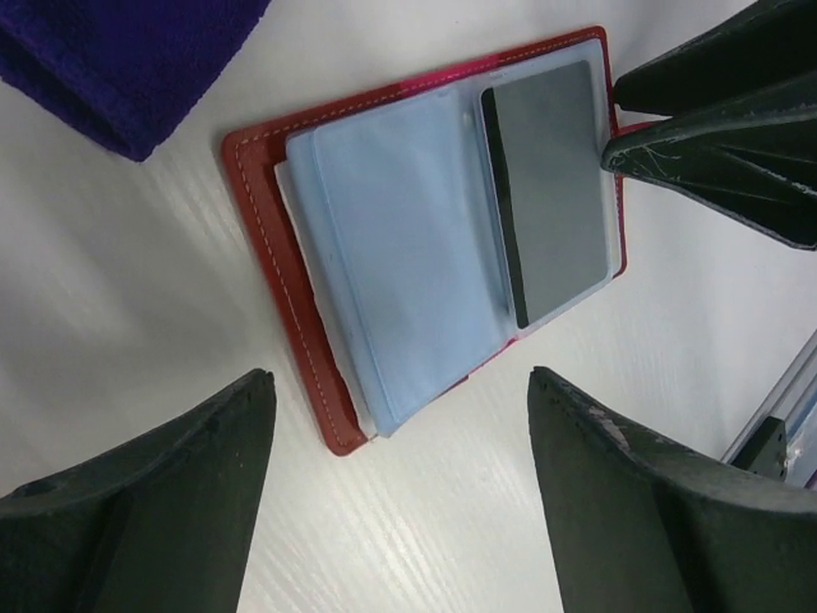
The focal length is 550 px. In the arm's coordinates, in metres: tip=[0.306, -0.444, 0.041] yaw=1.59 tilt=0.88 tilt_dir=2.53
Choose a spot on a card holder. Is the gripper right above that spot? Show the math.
Card holder: at (289, 256)
Spot straight below the gripper: (358, 358)
Offset right in the image ≈ -0.017 m
Offset up in the image ≈ 0.031 m
Image right, in the arm's axes = (cos(yaw), sin(yaw)) = (cos(1.59), sin(1.59)) = (-0.019, 1.000)
Image up, in the arm's axes = (-sin(yaw), cos(yaw)) = (-1.000, -0.019)
Move = offset right * image right + offset up * image up = -0.017 * (-0.019, 1.000) + 0.031 * (-1.000, -0.019) = (-0.031, -0.018) m
Target = tip + move = (0.306, -0.444) + (-0.031, -0.018) = (0.275, -0.462) m
Distance to move = sqrt((-0.031)^2 + (-0.018)^2) = 0.036 m
Lined up (within 0.02 m)? 0.036 >= 0.02, so no
